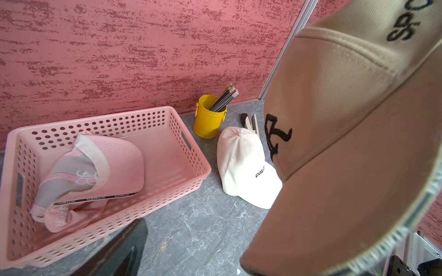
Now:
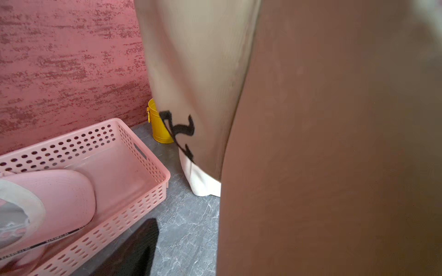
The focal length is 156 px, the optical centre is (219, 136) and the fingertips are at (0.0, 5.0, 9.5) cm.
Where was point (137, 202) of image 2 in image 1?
[183, 185]
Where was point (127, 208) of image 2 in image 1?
[174, 188]
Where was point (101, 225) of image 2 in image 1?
[154, 196]
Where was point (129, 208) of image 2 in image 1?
[176, 188]
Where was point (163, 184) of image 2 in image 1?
[204, 175]
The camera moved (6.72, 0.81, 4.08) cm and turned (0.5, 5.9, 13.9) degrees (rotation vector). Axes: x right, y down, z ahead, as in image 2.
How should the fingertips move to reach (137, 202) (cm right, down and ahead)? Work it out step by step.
Match in image 1: (183, 185)
Lens distortion: small
Corrected for the turn = (183, 185) rotated by (-0.5, -5.9, -13.9) degrees = (179, 197)
Disparity in x = 179 - 137 = 42 px
Pixels from centre = 179 - 219 = -40 px
Depth = (focal length * move right - pixels from centre * move ahead) / disparity = (156 * 6.72 - (-40) * 4.08) / 42 = (1048.32 - (-163.2)) / 42 = 1211.52 / 42 = 28.8 cm
Right of the camera ~ -15.1 cm
Down from the camera ~ 11.4 cm
Offset = (right, down, depth) - fingertips = (-15.1, 11.4, 28.8) - (0.0, 5.0, 9.5) = (-15.1, 6.4, 19.3) cm
If I closed now, would that point be between the fingertips? no
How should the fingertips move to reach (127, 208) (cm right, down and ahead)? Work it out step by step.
Match in image 1: (174, 188)
Lens distortion: small
Corrected for the turn = (174, 188) rotated by (-0.5, -5.9, -13.9) degrees = (171, 203)
Disparity in x = 171 - 127 = 44 px
Pixels from centre = 171 - 219 = -48 px
Depth = (focal length * move right - pixels from centre * move ahead) / disparity = (156 * 6.72 - (-48) * 4.08) / 44 = (1048.32 - (-195.84)) / 44 = 1244.16 / 44 = 28.3 cm
Right of the camera ~ -16.7 cm
Down from the camera ~ 12.2 cm
Offset = (right, down, depth) - fingertips = (-16.7, 12.2, 28.3) - (0.0, 5.0, 9.5) = (-16.7, 7.2, 18.8) cm
If I closed now, would that point be between the fingertips? no
